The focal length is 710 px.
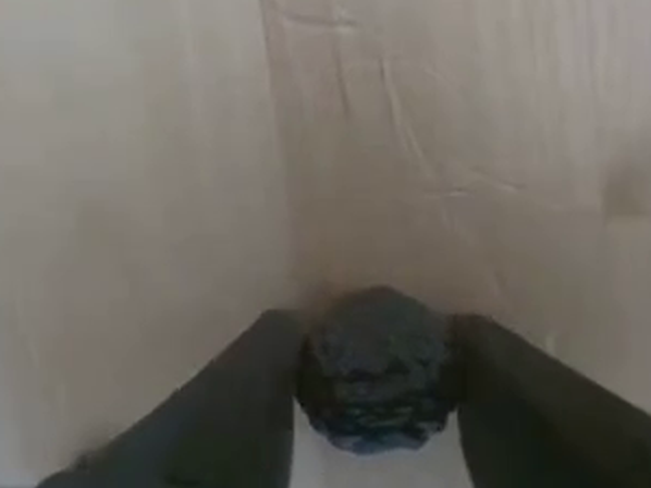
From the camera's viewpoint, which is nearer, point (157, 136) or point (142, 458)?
point (142, 458)

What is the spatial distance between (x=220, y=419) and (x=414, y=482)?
4.6 cm

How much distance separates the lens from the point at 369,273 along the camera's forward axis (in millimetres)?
98

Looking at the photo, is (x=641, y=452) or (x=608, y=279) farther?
(x=608, y=279)

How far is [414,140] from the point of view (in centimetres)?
9.5

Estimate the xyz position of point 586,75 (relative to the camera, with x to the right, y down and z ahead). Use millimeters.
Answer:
(34, -22, 93)

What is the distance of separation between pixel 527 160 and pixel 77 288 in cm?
6.5

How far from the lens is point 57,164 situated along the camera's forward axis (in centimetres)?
9.6

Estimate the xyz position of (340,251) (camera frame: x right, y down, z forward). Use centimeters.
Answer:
(0.2, 0.1, 9.8)

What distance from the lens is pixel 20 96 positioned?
9.5 centimetres

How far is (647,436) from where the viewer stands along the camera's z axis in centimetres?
6.6

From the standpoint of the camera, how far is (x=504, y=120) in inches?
3.70

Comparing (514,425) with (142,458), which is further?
(514,425)

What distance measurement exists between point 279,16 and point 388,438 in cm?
5.7

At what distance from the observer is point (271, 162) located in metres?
0.096

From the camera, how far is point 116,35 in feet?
0.305

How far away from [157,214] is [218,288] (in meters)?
0.013

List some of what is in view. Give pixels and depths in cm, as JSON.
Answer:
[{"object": "dark berry", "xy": [375, 369], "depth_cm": 9.2}]
